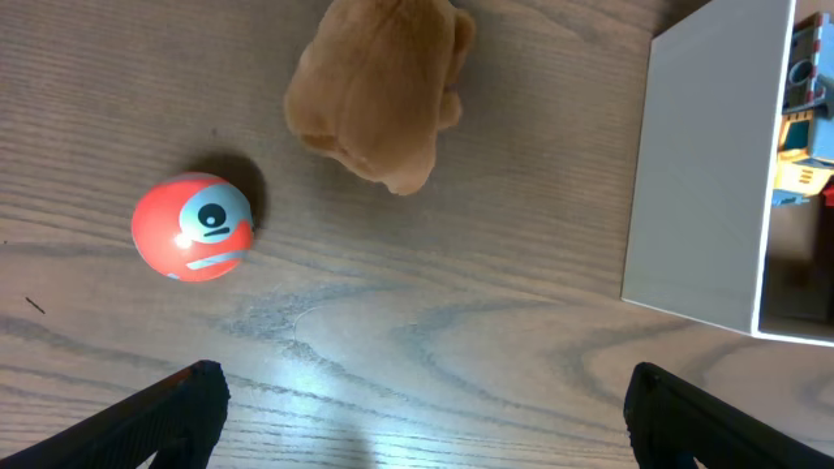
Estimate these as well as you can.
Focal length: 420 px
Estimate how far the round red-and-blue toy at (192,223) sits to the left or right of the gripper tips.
11.2 cm to the left.
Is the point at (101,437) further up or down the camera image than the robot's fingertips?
Down.
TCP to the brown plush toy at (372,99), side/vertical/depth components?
2.3 cm to the left, 4.2 cm up and 13.7 cm forward.
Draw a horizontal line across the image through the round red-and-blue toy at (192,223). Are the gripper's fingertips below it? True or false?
True.
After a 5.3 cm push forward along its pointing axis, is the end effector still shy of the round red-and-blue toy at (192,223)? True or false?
True.
